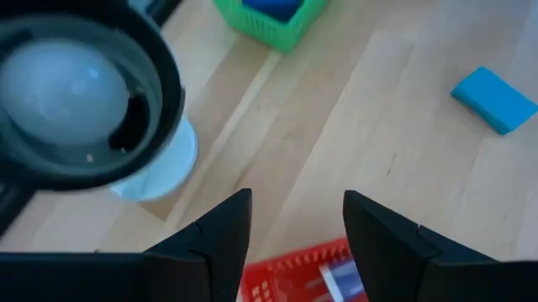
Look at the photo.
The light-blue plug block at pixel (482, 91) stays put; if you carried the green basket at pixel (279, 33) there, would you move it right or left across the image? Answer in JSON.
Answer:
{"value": "right"}
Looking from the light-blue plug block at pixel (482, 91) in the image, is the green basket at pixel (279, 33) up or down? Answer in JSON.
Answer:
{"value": "up"}
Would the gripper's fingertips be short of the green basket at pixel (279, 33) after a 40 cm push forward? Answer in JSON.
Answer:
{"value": false}
